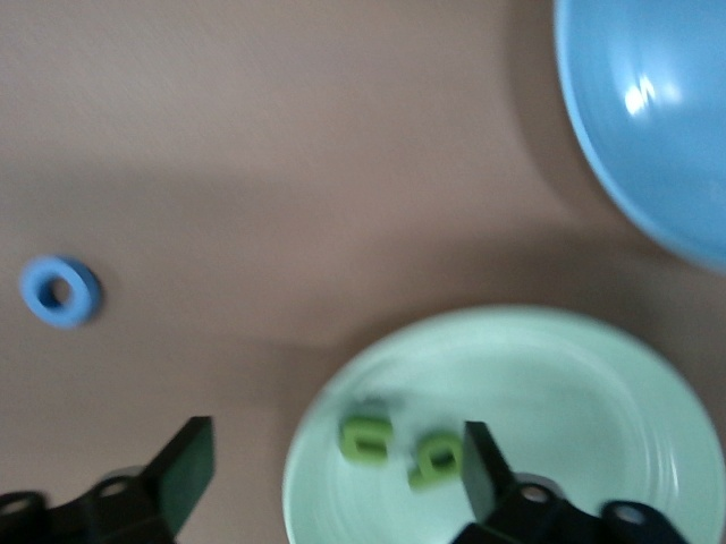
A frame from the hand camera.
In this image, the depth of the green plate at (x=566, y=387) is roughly 197 millimetres.
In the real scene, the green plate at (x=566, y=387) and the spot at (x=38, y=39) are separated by 272 millimetres, point to point.
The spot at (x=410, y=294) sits 199 millimetres from the camera.
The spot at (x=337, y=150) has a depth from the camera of 187 millimetres.
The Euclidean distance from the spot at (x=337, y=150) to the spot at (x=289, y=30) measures 51 millimetres.
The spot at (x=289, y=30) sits 176 millimetres from the camera.
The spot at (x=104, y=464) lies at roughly 231 millimetres from the camera.
